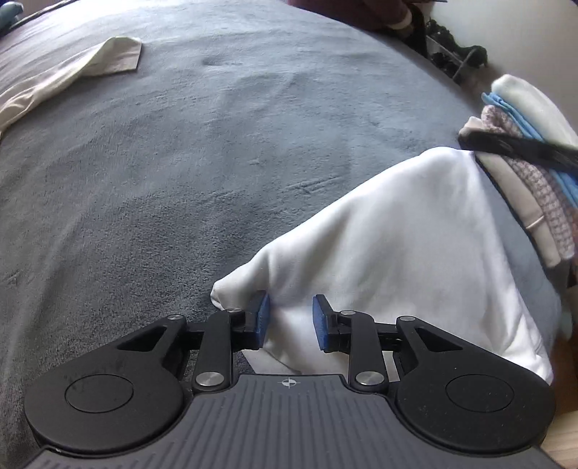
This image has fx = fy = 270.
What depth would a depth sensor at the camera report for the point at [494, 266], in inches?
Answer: 7.5 inches.
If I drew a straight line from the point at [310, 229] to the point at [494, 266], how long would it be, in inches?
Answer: 7.1 inches.
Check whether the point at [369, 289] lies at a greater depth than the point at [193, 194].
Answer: No.
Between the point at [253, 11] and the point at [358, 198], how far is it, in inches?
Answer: 24.0 inches.
